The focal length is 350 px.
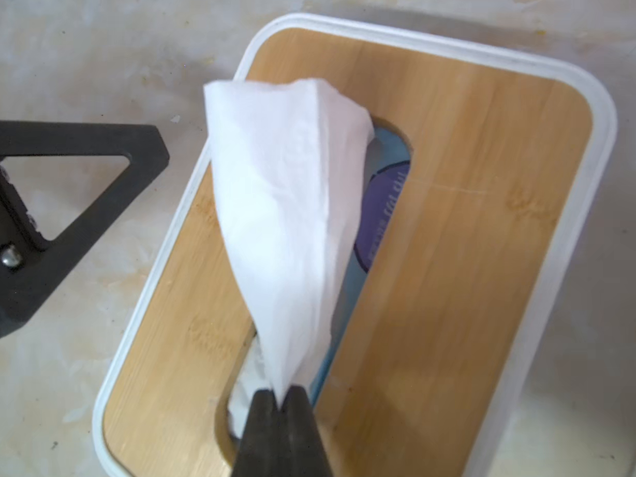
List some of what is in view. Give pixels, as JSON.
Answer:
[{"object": "tissue", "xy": [280, 213]}]

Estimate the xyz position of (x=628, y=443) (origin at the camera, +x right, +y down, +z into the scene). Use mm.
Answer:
(112, 70, 147)

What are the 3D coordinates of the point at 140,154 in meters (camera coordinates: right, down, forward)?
(-0.071, -0.031, 0.129)

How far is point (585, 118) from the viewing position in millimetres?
108

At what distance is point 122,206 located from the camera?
0.126 m

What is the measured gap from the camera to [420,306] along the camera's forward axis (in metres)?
0.111

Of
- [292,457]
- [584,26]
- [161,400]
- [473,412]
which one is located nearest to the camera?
[292,457]

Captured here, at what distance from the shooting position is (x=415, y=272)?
0.112 meters

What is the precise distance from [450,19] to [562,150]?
0.361ft

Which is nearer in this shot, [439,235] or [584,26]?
[439,235]

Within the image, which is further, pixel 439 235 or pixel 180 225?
pixel 180 225

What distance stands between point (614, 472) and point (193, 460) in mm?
153

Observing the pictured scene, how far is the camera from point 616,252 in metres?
0.156

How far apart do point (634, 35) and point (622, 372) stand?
0.132 meters

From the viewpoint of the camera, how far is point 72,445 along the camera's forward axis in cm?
19.4

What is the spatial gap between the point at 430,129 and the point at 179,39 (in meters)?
0.189

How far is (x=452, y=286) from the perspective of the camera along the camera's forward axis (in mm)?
110

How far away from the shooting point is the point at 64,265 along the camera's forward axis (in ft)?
0.367
